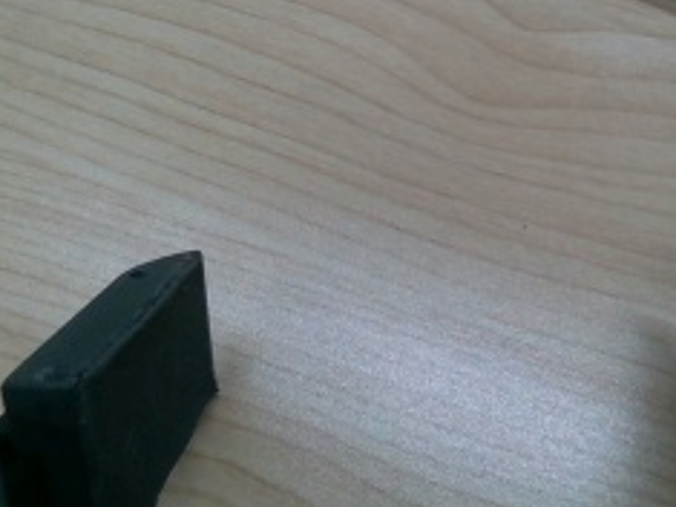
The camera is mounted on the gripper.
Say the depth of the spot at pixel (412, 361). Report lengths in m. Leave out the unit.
0.104
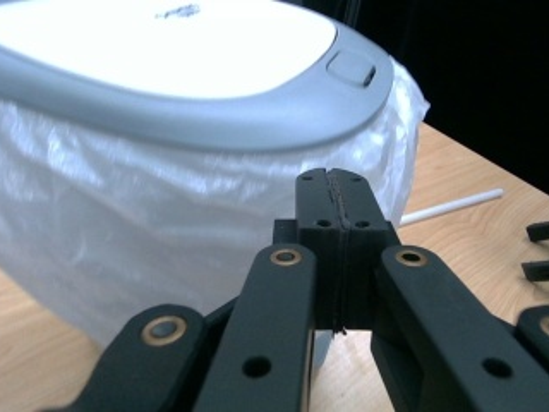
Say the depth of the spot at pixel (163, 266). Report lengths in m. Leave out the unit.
0.147
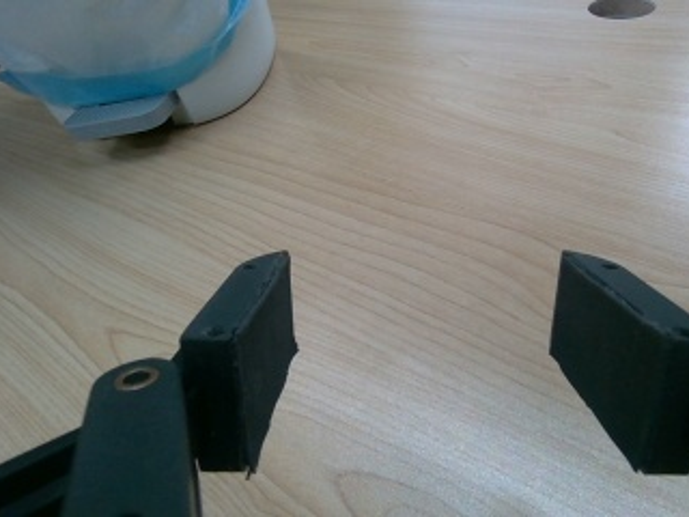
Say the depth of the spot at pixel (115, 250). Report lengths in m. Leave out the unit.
0.262
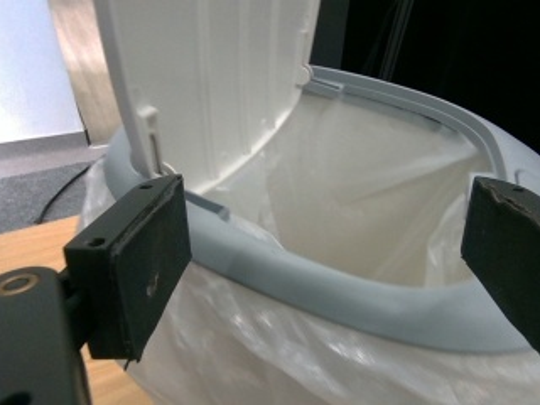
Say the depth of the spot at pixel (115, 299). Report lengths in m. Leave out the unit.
0.071
